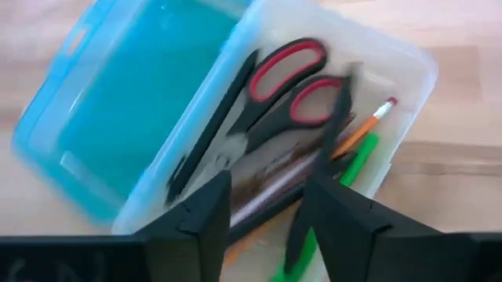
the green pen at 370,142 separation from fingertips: 10 cm.
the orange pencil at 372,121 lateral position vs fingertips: Right by 8 cm.
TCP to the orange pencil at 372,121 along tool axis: 8 cm.
